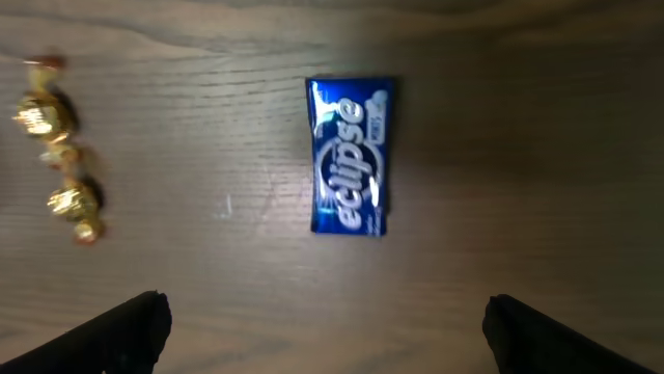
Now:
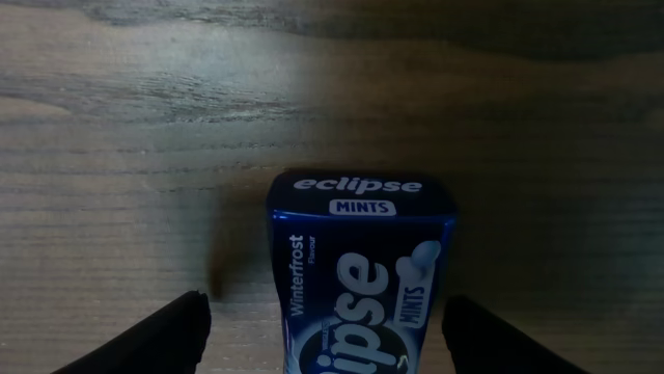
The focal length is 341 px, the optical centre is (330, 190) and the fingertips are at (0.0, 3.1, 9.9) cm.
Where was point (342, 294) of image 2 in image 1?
[341, 123]
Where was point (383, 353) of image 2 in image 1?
[364, 162]
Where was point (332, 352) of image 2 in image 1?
[337, 163]
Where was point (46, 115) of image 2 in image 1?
[203, 54]
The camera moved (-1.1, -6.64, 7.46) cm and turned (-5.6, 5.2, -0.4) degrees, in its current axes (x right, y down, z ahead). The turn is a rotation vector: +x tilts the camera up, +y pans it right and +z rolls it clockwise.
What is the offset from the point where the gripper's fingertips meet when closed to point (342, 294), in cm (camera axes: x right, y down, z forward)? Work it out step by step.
Match in image 1: (341, 123)
Lens distortion: small
Corrected for the turn = (341, 123) rotated by (5.6, -5.2, 0.4) degrees = (310, 87)
Parallax in y = 87 - 294 = -207 px
Pixels from centre = 87 - 190 = -103 px
Depth = (focal length * move down - pixels from centre * move ahead) / parallax = (341 * (-6.64) - (-103) * 7.46) / (-207) = (-2264.24 - (-768.38)) / (-207) = -1495.86 / (-207) = 7.2 cm
Right of the camera = (x - centre x) * depth / focal length = (342 - 330) * 7.2 / 341 = 0.3 cm
Down from the camera = (y - centre y) * depth / focal length = (294 - 190) * 7.2 / 341 = 2.2 cm
Offset = (right, down, depth) - fingertips = (0.3, 2.2, 7.2) - (0.0, 3.1, 9.9) = (0.3, -0.9, -2.7) cm
Would the fingertips close on that exact spot? no
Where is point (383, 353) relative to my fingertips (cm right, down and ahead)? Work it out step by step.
Match in image 1: (364, 162)
Lens distortion: small
Corrected for the turn = (364, 162) rotated by (5.6, -5.2, 0.4) degrees = (333, 128)
Parallax in y = 128 - 353 = -225 px
Pixels from centre = 128 - 190 = -62 px
Depth = (focal length * move down - pixels from centre * move ahead) / parallax = (341 * (-6.64) - (-62) * 7.46) / (-225) = (-2264.24 - (-462.52)) / (-225) = -1801.72 / (-225) = 8.0 cm
Right of the camera = (x - centre x) * depth / focal length = (383 - 330) * 8.0 / 341 = 1.2 cm
Down from the camera = (y - centre y) * depth / focal length = (353 - 190) * 8.0 / 341 = 3.8 cm
Offset = (right, down, depth) - fingertips = (1.2, 3.8, 8.0) - (0.0, 3.1, 9.9) = (1.2, 0.7, -1.9) cm
Would the fingertips close on that exact spot? yes
